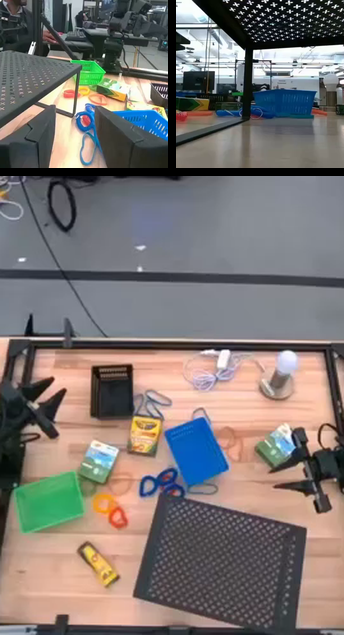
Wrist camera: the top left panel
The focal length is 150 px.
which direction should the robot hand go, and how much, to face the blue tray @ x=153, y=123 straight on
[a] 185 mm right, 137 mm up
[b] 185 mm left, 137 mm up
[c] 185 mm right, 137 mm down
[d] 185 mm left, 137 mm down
c
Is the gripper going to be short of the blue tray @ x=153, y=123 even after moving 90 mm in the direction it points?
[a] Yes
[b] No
a
